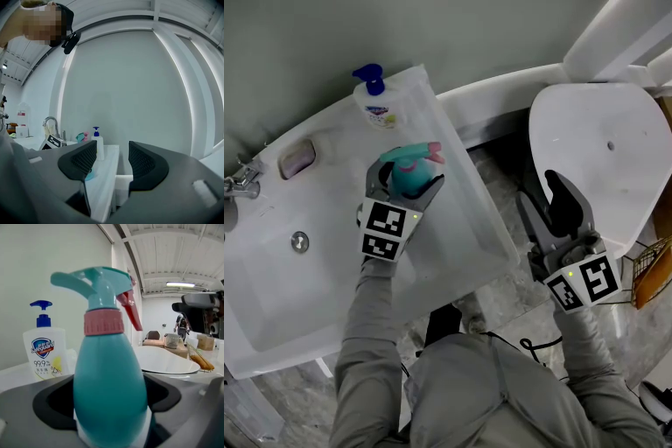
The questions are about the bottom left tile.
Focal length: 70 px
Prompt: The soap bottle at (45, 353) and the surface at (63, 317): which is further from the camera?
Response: surface at (63, 317)

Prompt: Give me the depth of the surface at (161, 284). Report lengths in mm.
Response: 2570

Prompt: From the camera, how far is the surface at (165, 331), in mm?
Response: 3083

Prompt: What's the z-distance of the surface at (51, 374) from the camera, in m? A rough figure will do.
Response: 0.11

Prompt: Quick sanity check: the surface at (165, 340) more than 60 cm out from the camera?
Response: Yes

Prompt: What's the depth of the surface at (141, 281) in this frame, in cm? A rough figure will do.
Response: 239

